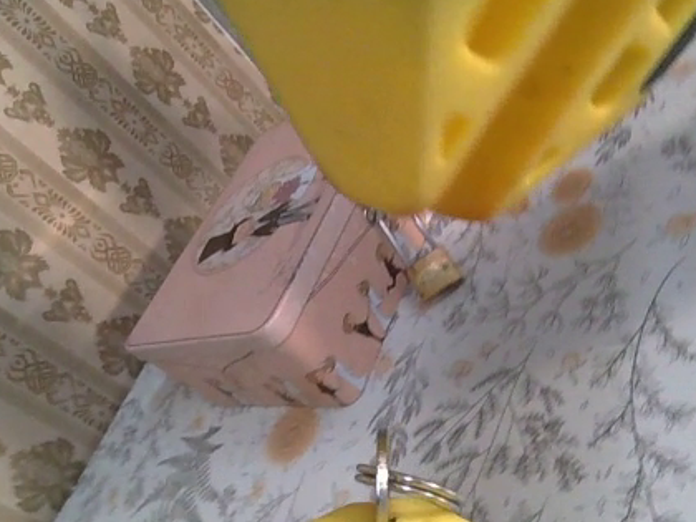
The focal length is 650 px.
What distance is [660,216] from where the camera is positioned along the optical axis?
13.56 inches

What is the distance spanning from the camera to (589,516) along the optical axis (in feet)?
0.854

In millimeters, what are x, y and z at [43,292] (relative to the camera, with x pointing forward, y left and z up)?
(613, 284, -30)

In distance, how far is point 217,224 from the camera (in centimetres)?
52.0

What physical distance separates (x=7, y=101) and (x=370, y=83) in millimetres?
661

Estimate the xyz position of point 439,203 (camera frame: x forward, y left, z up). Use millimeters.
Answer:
(96, -14, 8)

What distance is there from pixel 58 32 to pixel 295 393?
487 mm

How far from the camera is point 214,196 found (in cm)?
77.9

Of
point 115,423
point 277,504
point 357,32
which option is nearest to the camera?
point 357,32

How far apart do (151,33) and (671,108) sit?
1.923 feet

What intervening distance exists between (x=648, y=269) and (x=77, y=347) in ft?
1.689

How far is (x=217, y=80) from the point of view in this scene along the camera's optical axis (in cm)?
82.1

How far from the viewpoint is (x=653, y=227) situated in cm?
34.3

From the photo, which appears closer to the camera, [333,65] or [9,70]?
[333,65]

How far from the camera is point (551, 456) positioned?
29.1 centimetres

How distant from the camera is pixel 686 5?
0.089 m

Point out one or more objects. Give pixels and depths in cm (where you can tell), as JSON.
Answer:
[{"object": "pink tin", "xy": [256, 292], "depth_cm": 40.0}, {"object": "key", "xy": [381, 474]}, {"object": "small brass padlock", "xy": [436, 272], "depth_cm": 41.2}]

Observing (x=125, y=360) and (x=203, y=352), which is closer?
(x=203, y=352)
